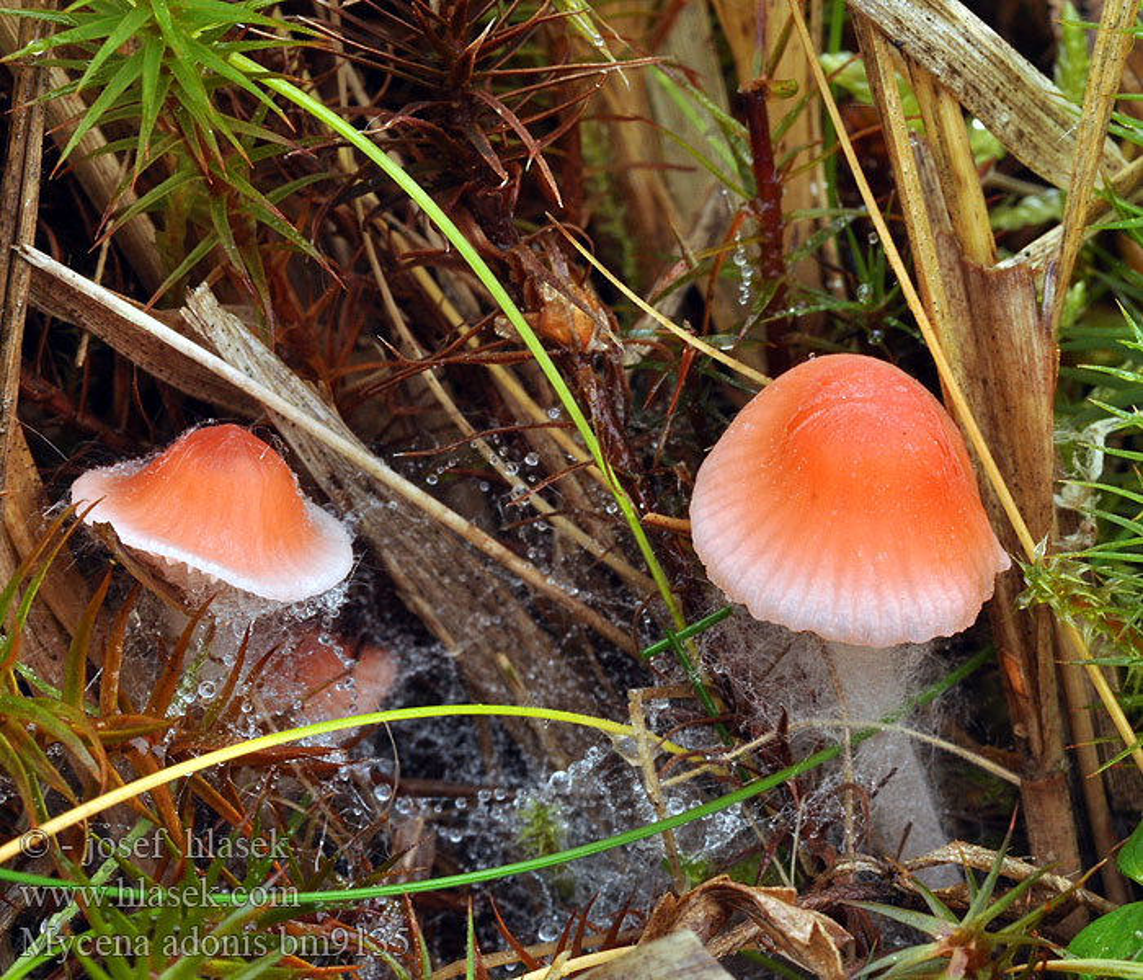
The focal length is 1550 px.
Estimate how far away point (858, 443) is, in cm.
6.1
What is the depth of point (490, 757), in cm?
7.9
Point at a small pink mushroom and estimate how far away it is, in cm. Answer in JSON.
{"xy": [219, 516], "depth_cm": 6.6}
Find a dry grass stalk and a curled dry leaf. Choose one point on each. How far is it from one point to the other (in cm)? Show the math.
Dry grass stalk: at (998, 407), depth ≈ 7.0 cm
Curled dry leaf: at (764, 922), depth ≈ 6.0 cm
Difference across the image ≈ 2.4 cm
Depth difference = 7.0 - 6.0 = 1.0 cm
Total distance = √(difference across the image² + depth difference²) = √(2.4² + 1.0²) = 2.6 cm
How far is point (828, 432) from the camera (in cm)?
6.2
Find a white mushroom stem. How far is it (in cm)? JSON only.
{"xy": [887, 748], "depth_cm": 7.2}
